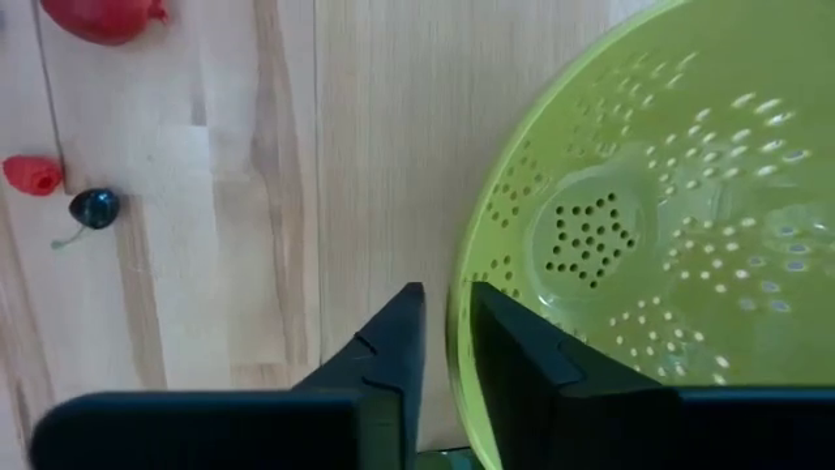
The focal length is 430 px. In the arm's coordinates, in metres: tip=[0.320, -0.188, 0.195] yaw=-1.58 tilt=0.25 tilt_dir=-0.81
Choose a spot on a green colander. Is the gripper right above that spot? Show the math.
Green colander: at (650, 230)
Spot straight below the gripper: (378, 208)
Error right in the picture ≈ 0.094 m
Error up in the picture ≈ 0.009 m (as if seen from straight overhead; perspective puts the point's pixel below the landing spot)
Picture right, in the arm's axes = (cos(yaw), sin(yaw)) = (cos(-1.58), sin(-1.58)) = (-0.009, -1.000)
Picture up, in the arm's axes = (-sin(yaw), cos(yaw)) = (1.000, -0.009)
Move = error right × picture right + error up × picture up = 0.094 × (-0.009, -1.000) + 0.009 × (1.000, -0.009) = (0.008, -0.094) m
New position = tip + move = (0.320, -0.188) + (0.008, -0.094) = (0.328, -0.282) m
Distance to move = √(0.008² + (-0.094)²) = 0.094 m
Lined up (within 0.02 m)? 0.094 ≥ 0.02, so no
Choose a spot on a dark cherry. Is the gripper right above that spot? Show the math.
Dark cherry: at (94, 206)
Spot straight below the gripper: (378, 208)
Error right in the picture ≈ -0.174 m
Error up in the picture ≈ 0.006 m
Picture right, in the arm's axes = (cos(yaw), sin(yaw)) = (cos(-1.58), sin(-1.58)) = (-0.009, -1.000)
Picture up, in the arm's axes = (-sin(yaw), cos(yaw)) = (1.000, -0.009)
Move = error right × picture right + error up × picture up = -0.174 × (-0.009, -1.000) + 0.006 × (1.000, -0.009) = (0.008, 0.174) m
New position = tip + move = (0.320, -0.188) + (0.008, 0.174) = (0.328, -0.014) m
Distance to move = √(0.008² + 0.174²) = 0.174 m
Lined up (within 0.02 m)? 0.174 ≥ 0.02, so no
